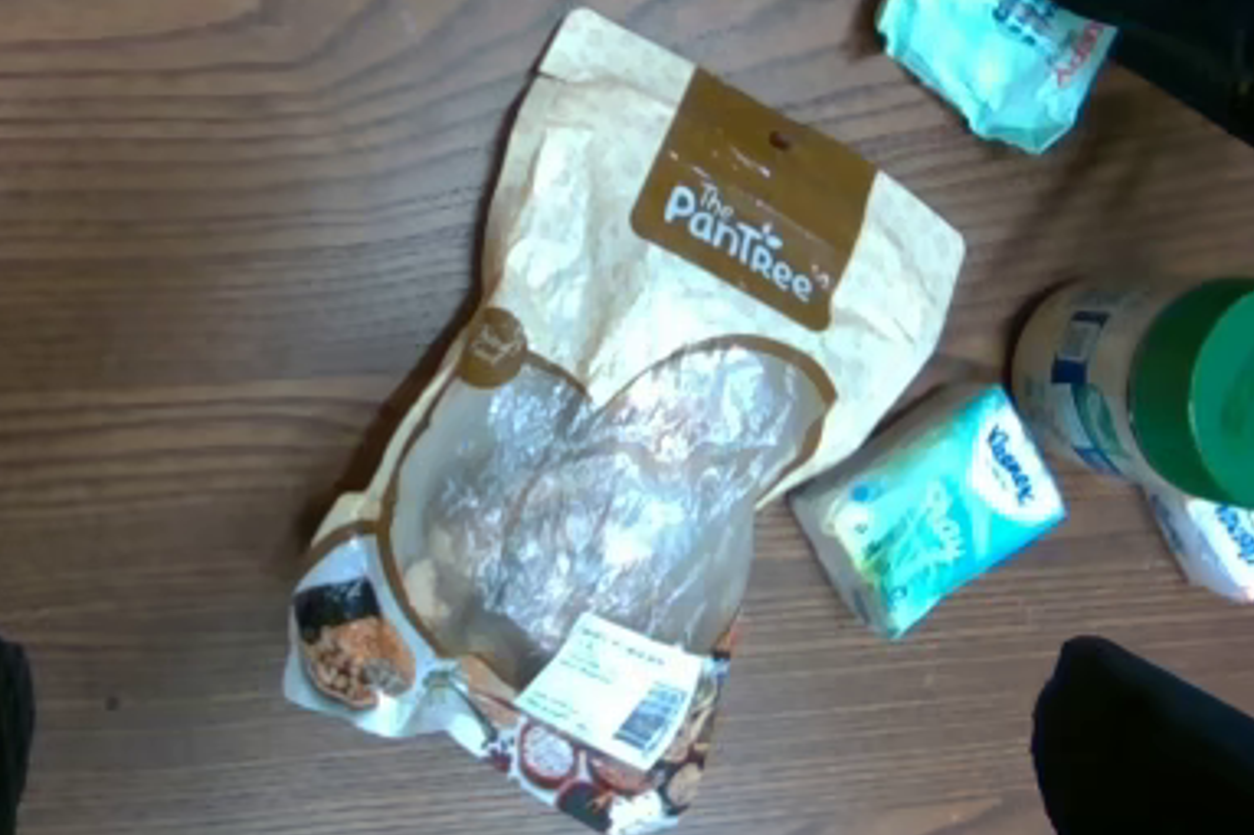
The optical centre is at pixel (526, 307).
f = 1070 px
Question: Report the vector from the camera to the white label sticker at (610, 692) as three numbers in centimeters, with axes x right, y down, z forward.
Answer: (2.4, 11.1, 30.6)

